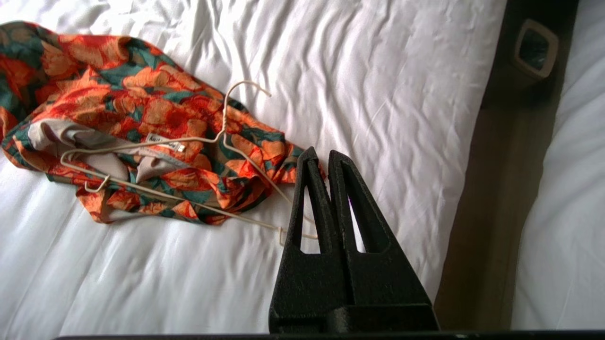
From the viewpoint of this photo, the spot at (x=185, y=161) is 46.9 cm away.
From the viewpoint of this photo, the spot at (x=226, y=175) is 50.2 cm away.
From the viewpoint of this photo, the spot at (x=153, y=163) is 46.0 cm away.
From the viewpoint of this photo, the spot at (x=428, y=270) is 54.9 cm away.
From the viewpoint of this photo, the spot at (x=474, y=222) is 123.4 cm away.
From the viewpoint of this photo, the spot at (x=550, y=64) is 112.6 cm away.
